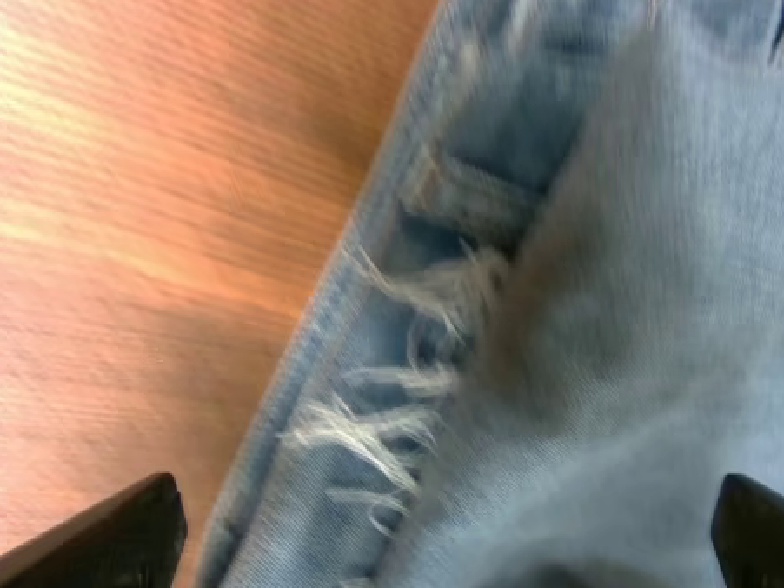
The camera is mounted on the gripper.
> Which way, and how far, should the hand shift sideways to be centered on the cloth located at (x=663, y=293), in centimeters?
6.3 cm to the right
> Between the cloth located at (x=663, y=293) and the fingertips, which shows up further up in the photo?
the cloth located at (x=663, y=293)
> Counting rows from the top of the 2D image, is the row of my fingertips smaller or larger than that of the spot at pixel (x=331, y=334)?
larger
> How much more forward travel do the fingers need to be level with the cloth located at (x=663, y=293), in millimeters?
82 mm
